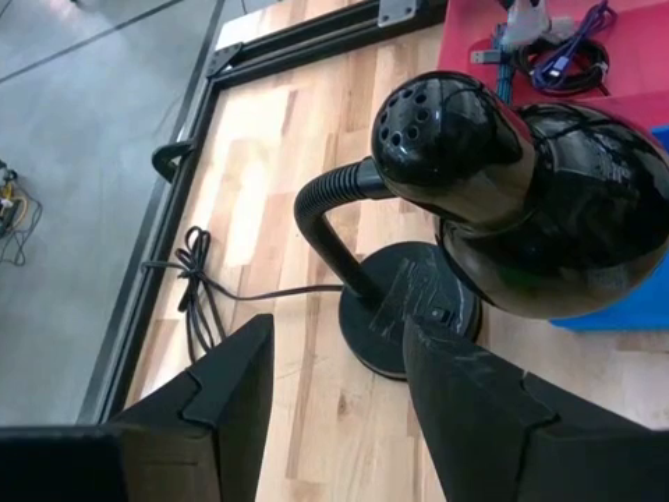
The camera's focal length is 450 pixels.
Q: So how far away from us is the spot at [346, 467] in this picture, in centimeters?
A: ~38.4 cm
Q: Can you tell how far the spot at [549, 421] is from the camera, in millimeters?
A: ~61 mm
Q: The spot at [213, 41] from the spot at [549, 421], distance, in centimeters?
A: ~284.7 cm
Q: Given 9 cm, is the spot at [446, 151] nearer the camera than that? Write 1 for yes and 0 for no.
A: 0
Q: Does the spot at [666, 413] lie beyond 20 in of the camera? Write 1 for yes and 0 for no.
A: 0
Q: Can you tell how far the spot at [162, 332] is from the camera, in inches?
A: ~21.2 in
